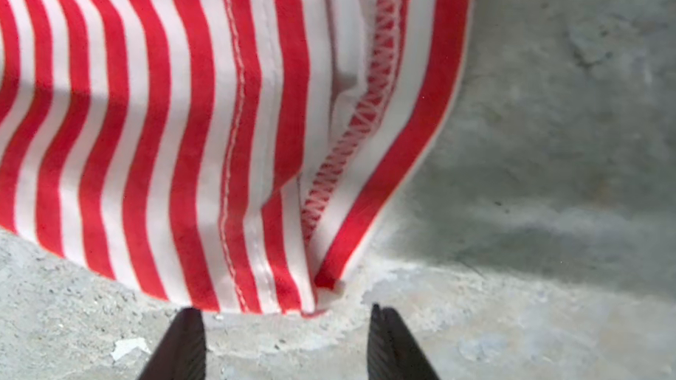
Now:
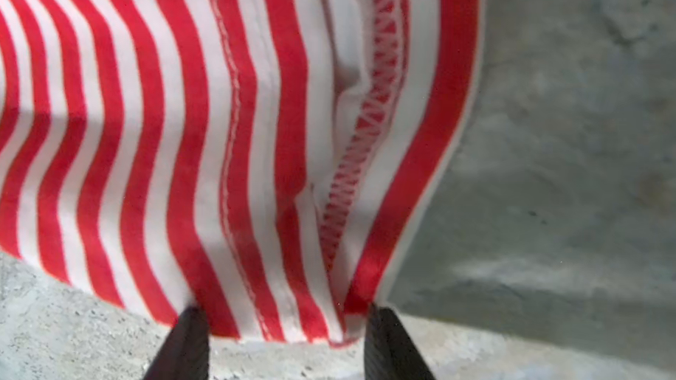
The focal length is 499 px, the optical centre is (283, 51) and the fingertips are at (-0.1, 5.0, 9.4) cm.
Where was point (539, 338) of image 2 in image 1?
[494, 311]
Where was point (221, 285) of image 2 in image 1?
[208, 262]
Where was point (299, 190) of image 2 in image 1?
[290, 176]
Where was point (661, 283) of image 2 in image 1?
[597, 264]
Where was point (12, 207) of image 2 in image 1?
[10, 181]
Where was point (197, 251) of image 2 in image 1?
[192, 230]
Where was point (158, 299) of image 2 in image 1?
[151, 275]
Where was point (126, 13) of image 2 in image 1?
[141, 8]
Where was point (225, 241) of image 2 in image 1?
[219, 221]
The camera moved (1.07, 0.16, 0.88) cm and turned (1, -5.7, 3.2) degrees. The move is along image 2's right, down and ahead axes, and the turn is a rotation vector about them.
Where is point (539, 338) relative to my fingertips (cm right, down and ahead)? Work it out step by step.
Match in image 1: (494, 311)
Lens distortion: small
With the camera's turn undone = (494, 311) rotated by (-1, 5.7, -3.2) degrees = (573, 321)
Disparity in x = 573 - 539 = 34 px
Pixels from centre = 573 - 283 = 290 px
Depth = (focal length × move right - pixels from centre × move ahead) / disparity = (499 × 1.07 - 290 × 0.88) / 34 = (533.93 - 255.2) / 34 = 278.73 / 34 = 8.2 cm
Right of the camera ≈ 4.2 cm
Down from the camera ≈ 4.4 cm
From the fingertips = (right, down, depth) - fingertips = (4.2, 4.4, 8.2) - (-0.1, 5.0, 9.4) = (4.3, -0.6, -1.2) cm
Would closing now pinch that exact spot? maybe
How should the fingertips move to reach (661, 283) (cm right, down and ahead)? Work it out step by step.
Match in image 1: (597, 264)
Lens distortion: small, but non-square pixels can throw off triangulation
Depth ≈ 7.5 cm
Right of the camera ≈ 5.7 cm
Down from the camera ≈ 3.3 cm
From the fingertips = (right, down, depth) - fingertips = (5.7, 3.3, 7.5) - (-0.1, 5.0, 9.4) = (5.8, -1.7, -1.9) cm
Would closing now pinch that exact spot? no
